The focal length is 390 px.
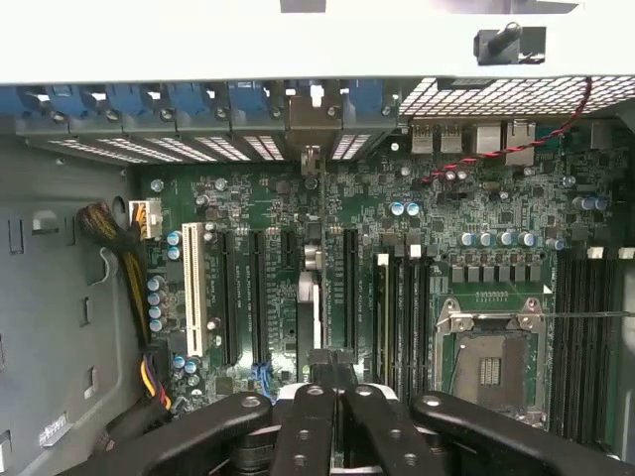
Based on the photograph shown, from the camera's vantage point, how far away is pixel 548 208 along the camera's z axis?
257 mm

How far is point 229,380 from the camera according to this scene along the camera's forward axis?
264 mm

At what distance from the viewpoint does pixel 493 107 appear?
0.655 ft

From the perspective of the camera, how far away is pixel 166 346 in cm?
25.8

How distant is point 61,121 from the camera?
144mm

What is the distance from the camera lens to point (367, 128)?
14.8 cm

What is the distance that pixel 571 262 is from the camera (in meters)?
0.258

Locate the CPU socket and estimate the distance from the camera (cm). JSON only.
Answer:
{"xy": [491, 362], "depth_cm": 26.4}

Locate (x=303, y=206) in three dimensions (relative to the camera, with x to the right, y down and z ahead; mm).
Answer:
(-9, -24, 256)

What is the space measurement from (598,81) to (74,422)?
0.281 meters

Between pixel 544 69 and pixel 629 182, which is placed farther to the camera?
pixel 629 182

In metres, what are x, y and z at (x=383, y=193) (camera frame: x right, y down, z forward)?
(0.044, -0.032, 0.256)

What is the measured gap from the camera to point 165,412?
216mm

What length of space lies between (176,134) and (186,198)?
106 mm

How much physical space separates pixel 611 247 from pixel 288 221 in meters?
0.216

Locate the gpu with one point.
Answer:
(310, 297)

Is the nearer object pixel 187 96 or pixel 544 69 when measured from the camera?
pixel 544 69

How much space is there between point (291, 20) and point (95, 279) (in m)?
0.177

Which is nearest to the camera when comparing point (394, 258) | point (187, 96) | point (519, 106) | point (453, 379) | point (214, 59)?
point (214, 59)
